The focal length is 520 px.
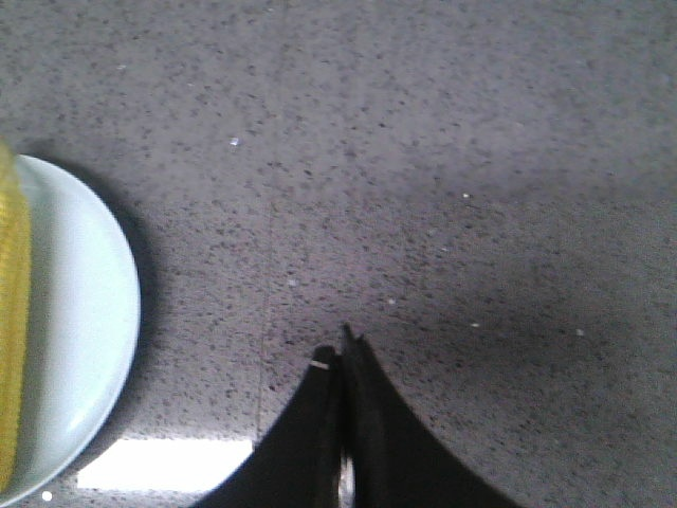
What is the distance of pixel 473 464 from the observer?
0.846 feet

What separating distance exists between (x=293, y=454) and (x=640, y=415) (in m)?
0.250

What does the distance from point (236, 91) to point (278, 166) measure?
0.053m

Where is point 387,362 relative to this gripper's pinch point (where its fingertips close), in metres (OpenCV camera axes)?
(0.024, 0.030, 0.153)

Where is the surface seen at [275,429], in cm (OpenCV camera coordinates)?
(-0.9, 2.9, 8.0)

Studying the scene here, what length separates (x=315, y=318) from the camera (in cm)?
27.6

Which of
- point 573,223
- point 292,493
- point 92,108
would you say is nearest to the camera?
point 292,493

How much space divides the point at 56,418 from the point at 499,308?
0.234m

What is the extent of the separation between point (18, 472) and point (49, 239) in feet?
0.390

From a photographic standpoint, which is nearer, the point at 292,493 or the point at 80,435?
the point at 292,493

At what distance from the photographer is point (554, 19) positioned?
0.306 meters

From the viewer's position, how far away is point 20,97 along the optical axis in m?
0.309

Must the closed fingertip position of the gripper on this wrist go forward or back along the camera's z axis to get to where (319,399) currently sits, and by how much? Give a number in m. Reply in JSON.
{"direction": "back", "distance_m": 0.029}

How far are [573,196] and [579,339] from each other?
0.250ft

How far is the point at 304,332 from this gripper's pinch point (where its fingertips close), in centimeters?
16.0

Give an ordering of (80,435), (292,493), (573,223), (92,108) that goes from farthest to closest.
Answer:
(92,108)
(573,223)
(80,435)
(292,493)

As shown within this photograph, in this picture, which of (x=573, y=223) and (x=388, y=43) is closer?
(x=573, y=223)

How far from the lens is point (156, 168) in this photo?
297 mm

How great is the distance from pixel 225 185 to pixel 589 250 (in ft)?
0.656

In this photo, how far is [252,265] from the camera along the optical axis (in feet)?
0.929

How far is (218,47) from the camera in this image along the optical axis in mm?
311

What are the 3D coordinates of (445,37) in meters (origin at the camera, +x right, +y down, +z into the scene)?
(0.065, -0.119, 0.307)

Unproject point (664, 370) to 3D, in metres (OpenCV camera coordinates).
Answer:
(0.165, 0.065, 0.263)

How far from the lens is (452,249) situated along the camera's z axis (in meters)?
0.280

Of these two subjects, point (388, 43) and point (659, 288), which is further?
point (388, 43)

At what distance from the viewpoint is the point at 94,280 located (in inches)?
11.03

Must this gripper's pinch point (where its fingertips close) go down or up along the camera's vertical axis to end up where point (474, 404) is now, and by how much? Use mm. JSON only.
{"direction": "down", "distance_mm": 50}
